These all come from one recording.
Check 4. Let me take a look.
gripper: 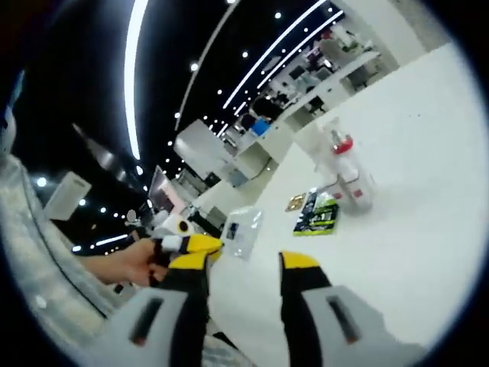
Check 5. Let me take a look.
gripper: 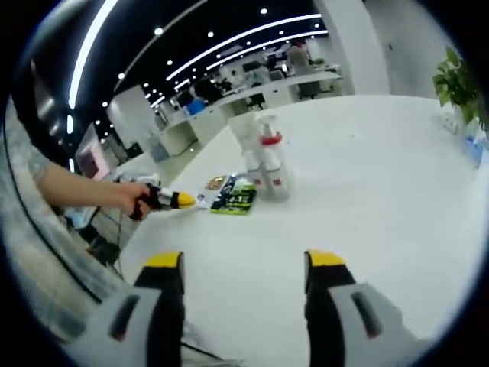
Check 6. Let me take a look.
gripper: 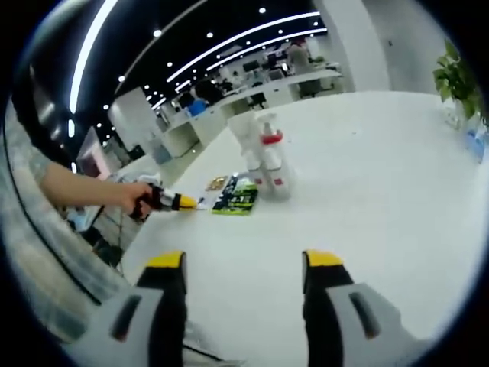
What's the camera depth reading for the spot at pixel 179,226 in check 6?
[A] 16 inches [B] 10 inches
A
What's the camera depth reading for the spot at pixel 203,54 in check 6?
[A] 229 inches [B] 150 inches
B
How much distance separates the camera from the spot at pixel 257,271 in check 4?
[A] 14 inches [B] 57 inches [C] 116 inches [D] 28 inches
A
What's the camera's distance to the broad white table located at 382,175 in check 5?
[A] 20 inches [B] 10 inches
B
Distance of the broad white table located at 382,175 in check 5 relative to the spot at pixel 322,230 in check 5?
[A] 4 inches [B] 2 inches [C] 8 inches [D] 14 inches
C
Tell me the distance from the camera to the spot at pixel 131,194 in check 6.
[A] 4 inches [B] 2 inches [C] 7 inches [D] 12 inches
D
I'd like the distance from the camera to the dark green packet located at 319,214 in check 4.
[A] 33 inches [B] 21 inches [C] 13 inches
C
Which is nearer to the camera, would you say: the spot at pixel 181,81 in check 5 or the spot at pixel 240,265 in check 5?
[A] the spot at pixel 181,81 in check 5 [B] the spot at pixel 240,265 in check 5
B
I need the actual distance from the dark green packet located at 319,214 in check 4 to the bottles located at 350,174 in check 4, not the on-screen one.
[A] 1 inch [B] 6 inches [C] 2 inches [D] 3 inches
B
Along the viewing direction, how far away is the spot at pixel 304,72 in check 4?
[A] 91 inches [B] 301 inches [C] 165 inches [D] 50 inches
C
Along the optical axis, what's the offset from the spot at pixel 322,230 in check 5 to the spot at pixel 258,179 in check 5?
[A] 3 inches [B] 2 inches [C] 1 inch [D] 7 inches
A
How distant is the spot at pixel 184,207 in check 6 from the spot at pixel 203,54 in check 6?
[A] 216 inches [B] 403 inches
A
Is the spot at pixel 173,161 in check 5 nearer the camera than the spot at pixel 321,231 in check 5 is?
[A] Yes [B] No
B
